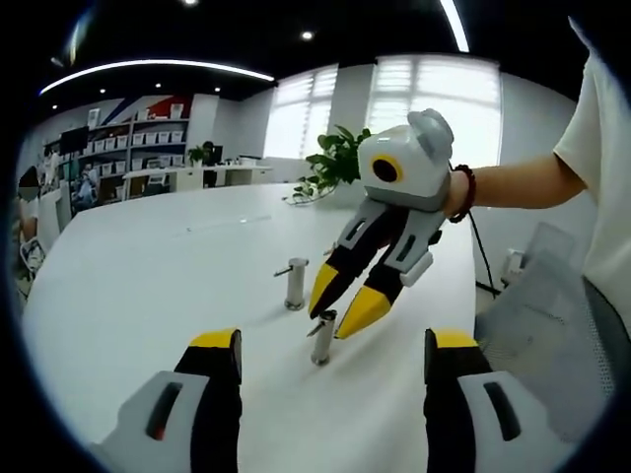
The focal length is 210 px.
Q: What depth does the camera see point <218, 243> at?
A: 0.38 m
Q: Estimate the depth separation of point <175, 108> relative to point <507, 230>.
A: 1.44 m
Q: Distance of point <227, 236> from the lens?
A: 0.43 m
Q: Distance of point <345, 142> from the lens?
A: 0.83 m
Q: how far apart point <345, 142> and point <227, 236>
A: 0.65 m
Q: Would you say point <367, 126> lies more than 1.2 m from where the camera is? Return a boolean.
A: true
Q: how far is point <507, 230> from point <348, 68> in real life
A: 3.14 m
